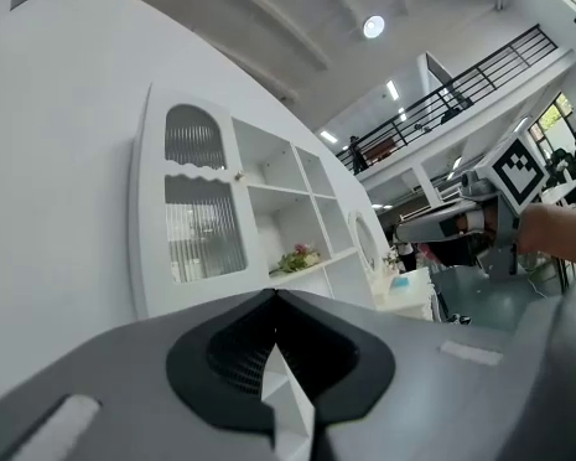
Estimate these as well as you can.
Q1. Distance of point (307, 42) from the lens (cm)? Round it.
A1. 313 cm

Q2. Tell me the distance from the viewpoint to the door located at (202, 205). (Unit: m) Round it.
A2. 0.41 m

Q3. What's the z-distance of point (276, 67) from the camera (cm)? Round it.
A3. 358 cm

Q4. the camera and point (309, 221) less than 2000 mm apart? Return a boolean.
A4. True

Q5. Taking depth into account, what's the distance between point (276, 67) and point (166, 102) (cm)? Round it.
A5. 485 cm

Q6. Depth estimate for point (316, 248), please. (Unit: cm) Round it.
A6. 82 cm

